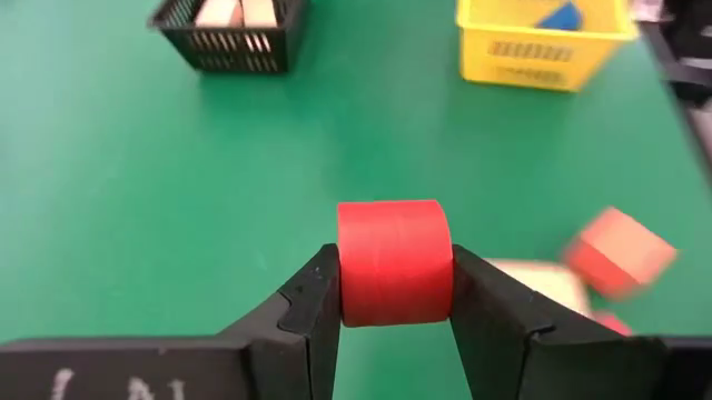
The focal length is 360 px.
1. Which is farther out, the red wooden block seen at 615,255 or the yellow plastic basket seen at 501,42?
The yellow plastic basket is farther.
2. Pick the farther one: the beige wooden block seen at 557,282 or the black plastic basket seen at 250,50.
The black plastic basket, it's more distant.
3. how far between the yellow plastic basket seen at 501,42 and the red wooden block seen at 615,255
Roughly 6.4 inches.
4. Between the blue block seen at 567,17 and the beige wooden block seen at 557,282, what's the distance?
I'd say 9.3 inches.
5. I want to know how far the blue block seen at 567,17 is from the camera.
11.6 inches or so.
